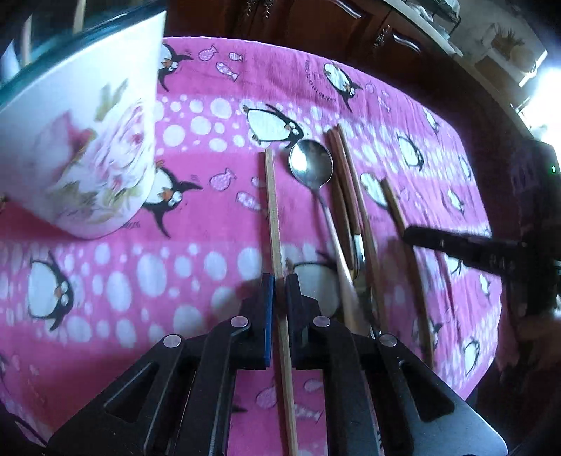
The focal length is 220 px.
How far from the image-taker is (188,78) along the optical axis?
0.152 meters

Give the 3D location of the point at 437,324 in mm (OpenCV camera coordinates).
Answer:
(153, 92, 151)

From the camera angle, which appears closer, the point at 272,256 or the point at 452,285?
the point at 272,256

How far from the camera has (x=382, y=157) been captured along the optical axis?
0.216m

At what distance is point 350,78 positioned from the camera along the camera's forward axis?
20.0 cm

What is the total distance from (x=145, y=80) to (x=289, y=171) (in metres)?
0.124

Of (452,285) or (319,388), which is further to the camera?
(452,285)

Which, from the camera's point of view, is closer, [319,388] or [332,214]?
[319,388]

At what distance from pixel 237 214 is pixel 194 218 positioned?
2.8 cm

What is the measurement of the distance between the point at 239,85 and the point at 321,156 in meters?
0.105

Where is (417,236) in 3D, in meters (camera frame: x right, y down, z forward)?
(0.121, 0.006, 0.159)

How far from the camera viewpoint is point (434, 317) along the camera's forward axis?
153mm

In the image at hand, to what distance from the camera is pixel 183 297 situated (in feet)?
0.352

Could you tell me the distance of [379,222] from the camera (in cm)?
17.5

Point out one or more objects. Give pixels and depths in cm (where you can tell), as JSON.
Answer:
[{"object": "steel spoon", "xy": [311, 162], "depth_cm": 16.9}, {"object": "floral cup", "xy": [88, 147]}, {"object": "pale bamboo chopstick", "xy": [272, 207], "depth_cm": 14.6}]

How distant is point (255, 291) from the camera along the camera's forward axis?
12.0cm

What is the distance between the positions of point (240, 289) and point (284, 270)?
0.030 metres

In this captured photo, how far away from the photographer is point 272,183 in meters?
0.154
